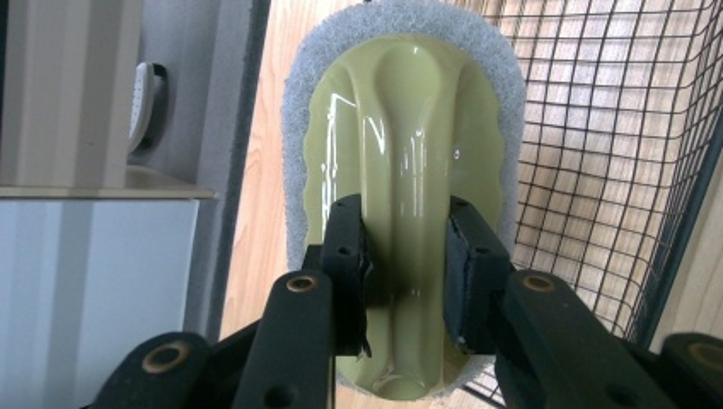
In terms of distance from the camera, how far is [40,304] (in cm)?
106.6

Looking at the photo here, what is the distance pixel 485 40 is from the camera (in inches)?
4.10

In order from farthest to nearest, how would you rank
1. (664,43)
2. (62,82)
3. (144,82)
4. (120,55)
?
(144,82) → (120,55) → (62,82) → (664,43)

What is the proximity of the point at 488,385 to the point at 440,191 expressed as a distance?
0.218m

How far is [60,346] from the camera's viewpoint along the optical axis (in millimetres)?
1131

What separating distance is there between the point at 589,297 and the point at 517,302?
0.620ft

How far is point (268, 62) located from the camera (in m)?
0.379

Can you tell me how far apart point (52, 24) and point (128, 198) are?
511 millimetres

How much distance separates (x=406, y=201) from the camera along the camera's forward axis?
8.8cm

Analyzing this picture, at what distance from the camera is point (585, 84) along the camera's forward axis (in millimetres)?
217

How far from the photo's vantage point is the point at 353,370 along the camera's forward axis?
95 mm

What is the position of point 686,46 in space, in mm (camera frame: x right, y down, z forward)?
(168, -82, 191)

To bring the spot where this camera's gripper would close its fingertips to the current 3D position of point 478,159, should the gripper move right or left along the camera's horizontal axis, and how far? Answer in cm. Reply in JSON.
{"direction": "right", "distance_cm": 2.2}

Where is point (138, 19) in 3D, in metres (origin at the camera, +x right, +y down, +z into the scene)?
(-0.688, -0.573, 1.133)

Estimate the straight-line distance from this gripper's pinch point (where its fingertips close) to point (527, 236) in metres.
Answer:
0.157

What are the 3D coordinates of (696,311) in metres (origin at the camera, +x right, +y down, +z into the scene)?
(0.174, 0.055, 0.191)

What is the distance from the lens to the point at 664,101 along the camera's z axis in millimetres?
196

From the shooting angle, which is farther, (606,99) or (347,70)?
(606,99)

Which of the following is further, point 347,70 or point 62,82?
point 62,82

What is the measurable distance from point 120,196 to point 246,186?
1.006 m

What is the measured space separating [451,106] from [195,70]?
169.9cm

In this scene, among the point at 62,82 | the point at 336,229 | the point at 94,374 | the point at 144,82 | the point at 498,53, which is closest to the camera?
the point at 336,229

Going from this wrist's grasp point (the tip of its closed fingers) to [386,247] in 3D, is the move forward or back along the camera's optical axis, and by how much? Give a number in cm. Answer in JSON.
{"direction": "back", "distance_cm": 2.4}

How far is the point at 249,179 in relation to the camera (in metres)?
0.397

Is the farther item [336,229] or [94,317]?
[94,317]

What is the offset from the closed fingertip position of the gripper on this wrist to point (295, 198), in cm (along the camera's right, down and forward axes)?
(-3.3, -1.0, 2.1)

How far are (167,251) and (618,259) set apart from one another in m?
1.392
